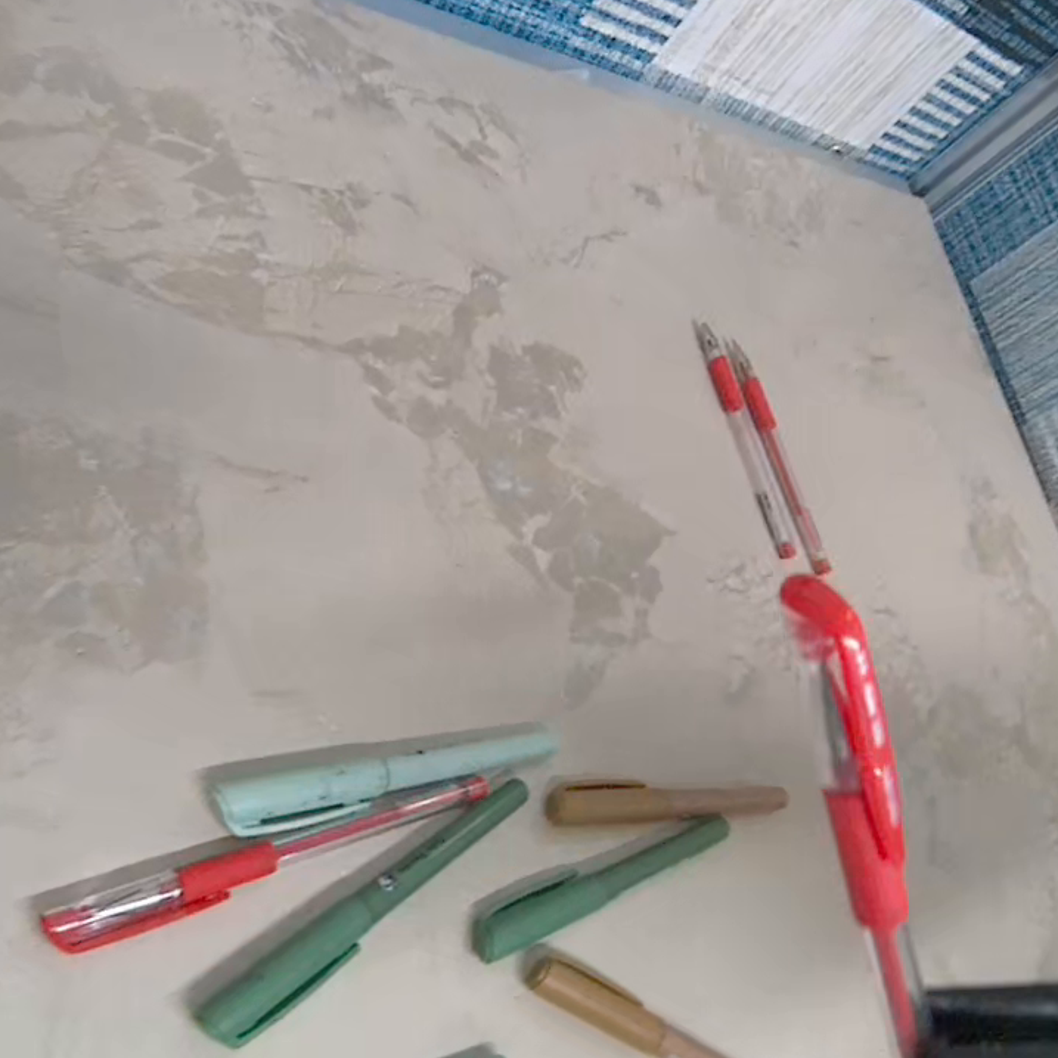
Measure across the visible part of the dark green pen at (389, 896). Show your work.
Actual size ≈ 13.3 cm
Edges: (209, 1034), (527, 792)
Size in pixels = √((527 − 209)² + (1034 − 792)²) = 400 px
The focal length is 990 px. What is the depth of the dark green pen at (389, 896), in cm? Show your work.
Distance from the camera = focal length × actual size ÷ size in pixels = 990 × 13.3 ÷ 400 = 32.9 cm
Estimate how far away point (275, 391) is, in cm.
38.1
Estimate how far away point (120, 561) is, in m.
0.323
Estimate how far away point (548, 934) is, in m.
0.374
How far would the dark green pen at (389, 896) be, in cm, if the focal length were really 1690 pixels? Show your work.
Distance from the camera = focal length × actual size ÷ size in pixels = 1690 × 13.3 ÷ 400 = 56.2 cm
